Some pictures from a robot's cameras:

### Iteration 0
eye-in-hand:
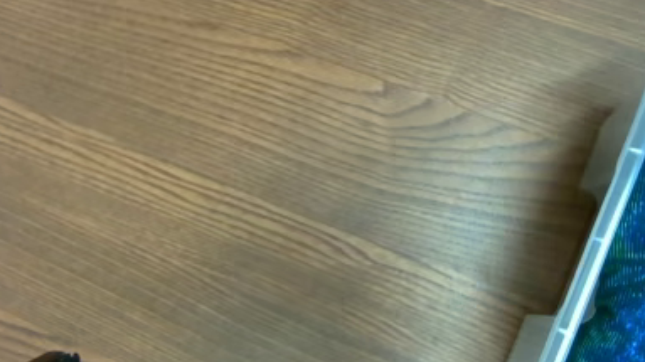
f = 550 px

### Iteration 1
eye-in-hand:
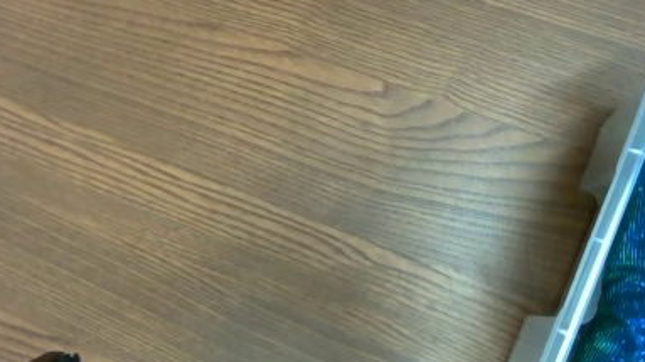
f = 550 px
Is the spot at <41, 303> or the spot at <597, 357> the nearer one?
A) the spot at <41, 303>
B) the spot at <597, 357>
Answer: B
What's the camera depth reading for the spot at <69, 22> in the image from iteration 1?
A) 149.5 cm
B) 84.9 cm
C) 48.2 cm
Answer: C
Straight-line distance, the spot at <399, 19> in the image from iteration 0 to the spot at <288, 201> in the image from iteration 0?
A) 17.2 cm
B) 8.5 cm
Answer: A
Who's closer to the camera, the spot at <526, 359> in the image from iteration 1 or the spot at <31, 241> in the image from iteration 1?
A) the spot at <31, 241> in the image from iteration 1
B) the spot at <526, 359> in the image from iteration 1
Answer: B
